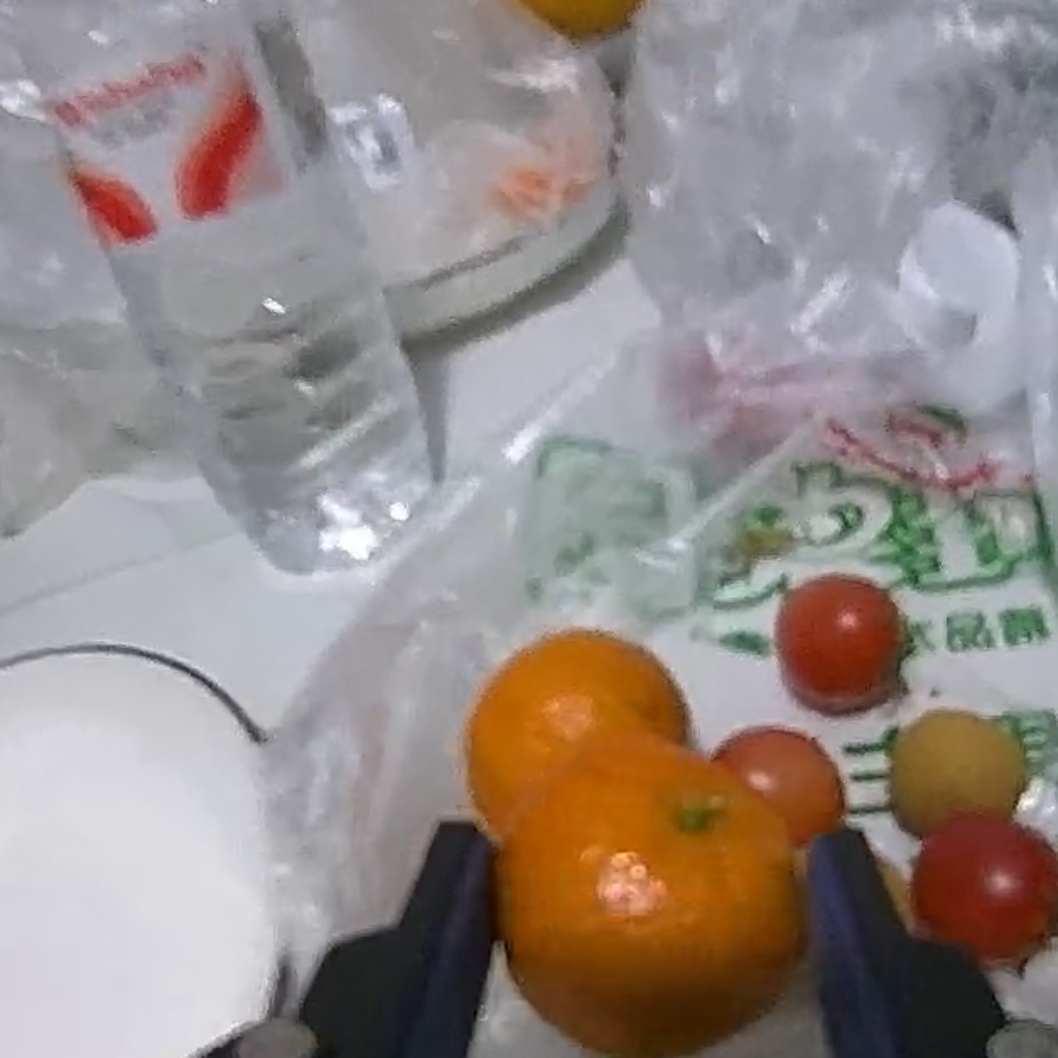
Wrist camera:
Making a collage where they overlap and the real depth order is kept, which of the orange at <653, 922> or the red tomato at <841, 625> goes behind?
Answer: the red tomato
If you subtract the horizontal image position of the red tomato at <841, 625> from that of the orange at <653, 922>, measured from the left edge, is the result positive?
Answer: no
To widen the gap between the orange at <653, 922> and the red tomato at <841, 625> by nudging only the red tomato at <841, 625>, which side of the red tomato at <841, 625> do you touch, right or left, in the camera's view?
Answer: left
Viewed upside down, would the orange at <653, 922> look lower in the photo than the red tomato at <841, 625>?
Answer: no
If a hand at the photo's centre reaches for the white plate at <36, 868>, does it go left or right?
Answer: left
